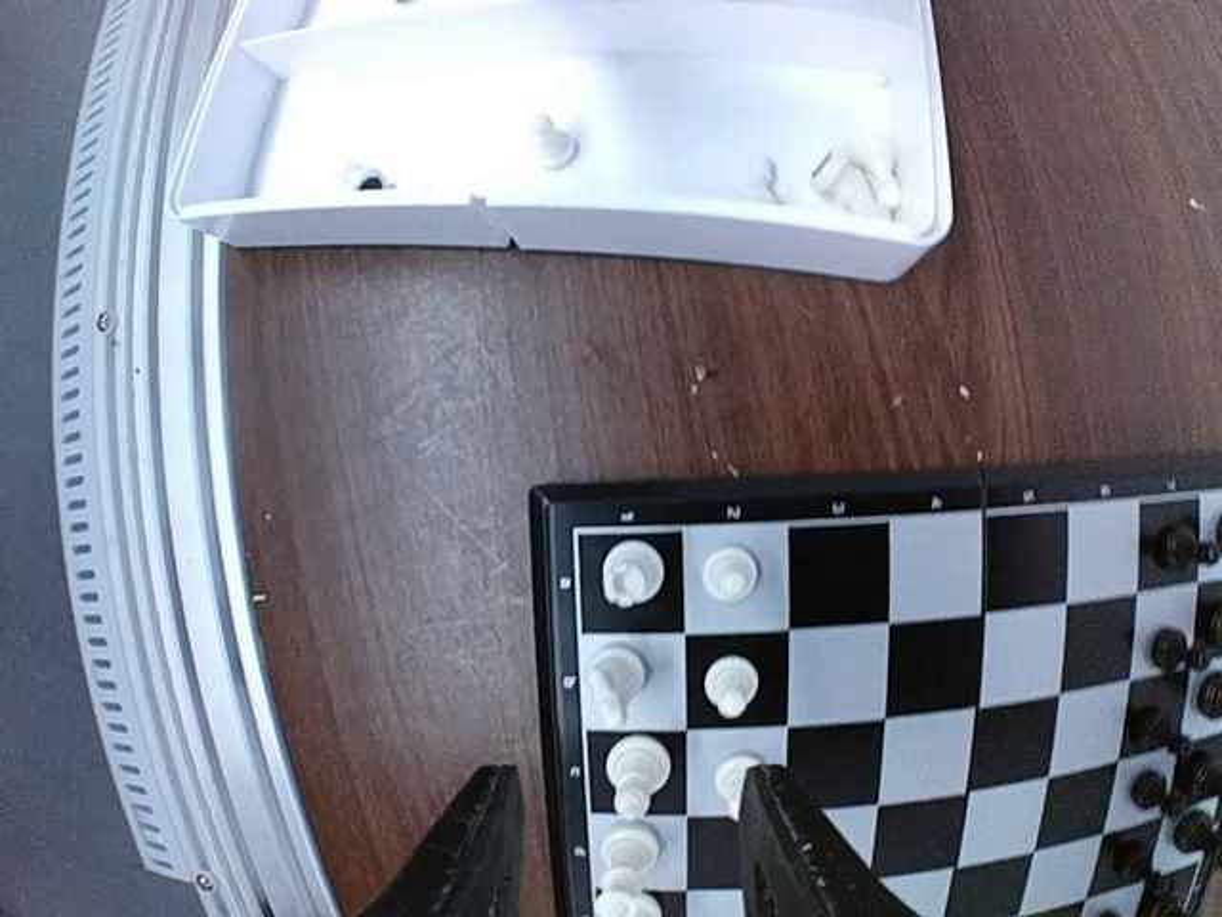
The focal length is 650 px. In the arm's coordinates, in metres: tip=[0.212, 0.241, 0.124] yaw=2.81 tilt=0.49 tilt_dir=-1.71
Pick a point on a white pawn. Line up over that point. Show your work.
White pawn: at (732, 679)
Going straight down, the gripper lands at: (663, 655)
Offset right in the image: about 0.020 m
Offset up in the image: about -0.007 m
Image right, in the arm's axes = (cos(yaw), sin(yaw)) = (cos(2.81), sin(2.81)) = (-0.946, 0.326)
Image up, in the arm's axes = (-sin(yaw), cos(yaw)) = (-0.326, -0.946)
Move = offset right * image right + offset up * image up = 0.020 * (-0.946, 0.326) + (-0.007) * (-0.326, -0.946) = (-0.017, 0.013) m
Target = tip + move = (0.212, 0.241) + (-0.017, 0.013) = (0.195, 0.254) m
Length of the move = sqrt((-0.017)^2 + 0.013^2) = 0.021 m
Lined up before moving (within 0.02 m)? 0.021 >= 0.02, so no
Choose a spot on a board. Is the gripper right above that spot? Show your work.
Board: at (944, 631)
Going straight down, the gripper lands at: (663, 655)
Offset right in the image: about 0.089 m
Offset up in the image: about 0.003 m
Image right, in the arm's axes = (cos(yaw), sin(yaw)) = (cos(2.81), sin(2.81)) = (-0.946, 0.326)
Image up, in the arm's axes = (-sin(yaw), cos(yaw)) = (-0.326, -0.946)
Move = offset right * image right + offset up * image up = 0.089 * (-0.946, 0.326) + 0.003 * (-0.326, -0.946) = (-0.085, 0.026) m
Target = tip + move = (0.212, 0.241) + (-0.085, 0.026) = (0.127, 0.267) m
Length of the move = sqrt((-0.085)^2 + 0.026^2) = 0.089 m
Lined up (within 0.02 m)? 0.089 >= 0.02, so no
